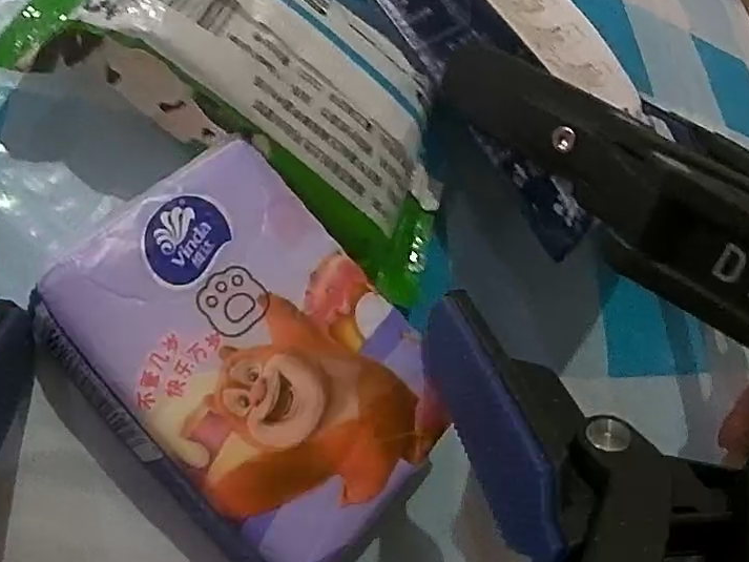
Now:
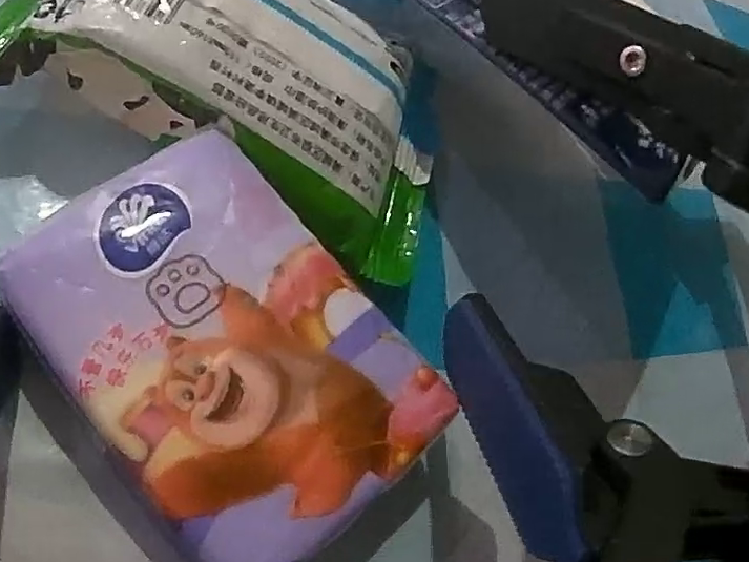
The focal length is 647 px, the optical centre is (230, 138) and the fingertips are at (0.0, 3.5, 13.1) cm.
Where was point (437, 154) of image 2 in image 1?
[447, 182]
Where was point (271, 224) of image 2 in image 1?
[303, 232]
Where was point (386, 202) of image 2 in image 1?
[398, 225]
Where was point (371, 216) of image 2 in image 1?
[386, 238]
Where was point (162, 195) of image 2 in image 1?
[202, 208]
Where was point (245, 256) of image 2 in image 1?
[283, 264]
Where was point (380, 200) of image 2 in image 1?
[395, 223]
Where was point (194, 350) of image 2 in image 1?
[246, 358]
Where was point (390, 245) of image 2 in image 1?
[397, 267]
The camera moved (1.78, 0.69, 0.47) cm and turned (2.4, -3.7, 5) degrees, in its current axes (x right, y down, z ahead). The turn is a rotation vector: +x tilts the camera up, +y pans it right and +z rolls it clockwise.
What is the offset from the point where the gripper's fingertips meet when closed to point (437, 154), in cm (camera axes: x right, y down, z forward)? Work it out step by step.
Match in image 1: (447, 182)
Lens distortion: small
Without the rotation = (447, 182) rotated by (-2.4, 3.7, -5) degrees = (500, 189)
Disparity in x = 500 − 437 = 63 px
Pixels from centre = 500 − 230 = 270 px
Depth = (focal length × move right − pixels from centre × move ahead) ÷ disparity = (647 × 1.78 − 270 × 0.47) ÷ 63 = (1151.66 − 126.9) ÷ 63 = 1024.76 ÷ 63 = 16.3 cm
Right of the camera ≈ 5.4 cm
Down from the camera ≈ 0.4 cm
From the fingertips = (right, down, depth) − fingertips = (5.4, 0.4, 16.3) − (0.0, 3.5, 13.1) = (5.4, -3.1, 3.2) cm
Between the fingers? no
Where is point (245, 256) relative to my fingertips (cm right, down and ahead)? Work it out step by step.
Match in image 1: (283, 264)
Lens distortion: small
Without the rotation = (283, 264) rotated by (-2.4, 3.7, -5) degrees = (338, 286)
Disparity in x = 338 − 245 = 93 px
Pixels from centre = 338 − 230 = 108 px
Depth = (focal length × move right − pixels from centre × move ahead) ÷ disparity = (647 × 1.78 − 108 × 0.47) ÷ 93 = (1151.66 − 50.76) ÷ 93 = 1100.9 ÷ 93 = 11.8 cm
Right of the camera = (x − centre x) × depth ÷ focal length = (245 − 230) × 11.8 ÷ 647 = 0.3 cm
Down from the camera = (y − centre y) × depth ÷ focal length = (256 − 138) × 11.8 ÷ 647 = 2.2 cm
From the fingertips = (right, down, depth) − fingertips = (0.3, 2.2, 11.8) − (0.0, 3.5, 13.1) = (0.3, -1.3, -1.3) cm
Between the fingers? maybe
